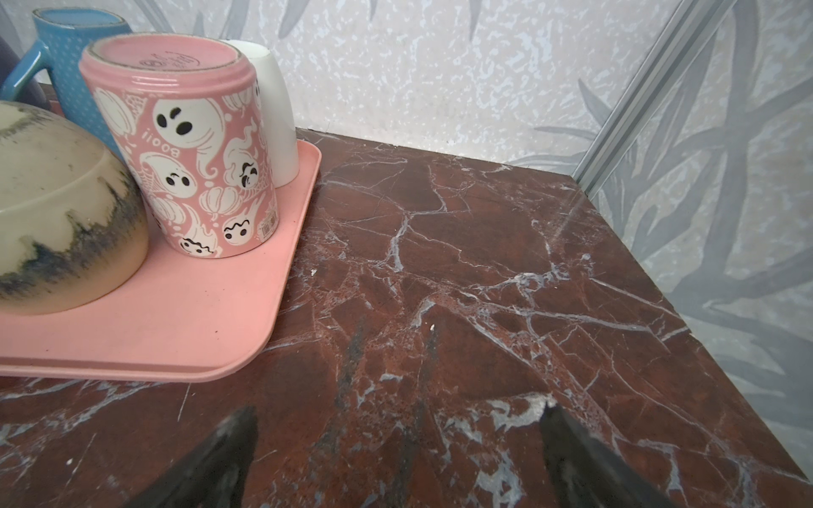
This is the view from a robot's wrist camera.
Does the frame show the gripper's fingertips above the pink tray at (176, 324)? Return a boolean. false
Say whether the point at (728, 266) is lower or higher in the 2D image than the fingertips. higher
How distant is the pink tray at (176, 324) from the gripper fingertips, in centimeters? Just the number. 16.3
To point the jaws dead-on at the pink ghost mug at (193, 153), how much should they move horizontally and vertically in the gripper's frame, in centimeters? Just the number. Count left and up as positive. [11.5, 6.3]
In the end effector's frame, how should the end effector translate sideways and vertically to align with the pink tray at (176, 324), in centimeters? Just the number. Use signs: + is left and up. [13.7, -3.0]
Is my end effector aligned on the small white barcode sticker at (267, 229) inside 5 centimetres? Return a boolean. false
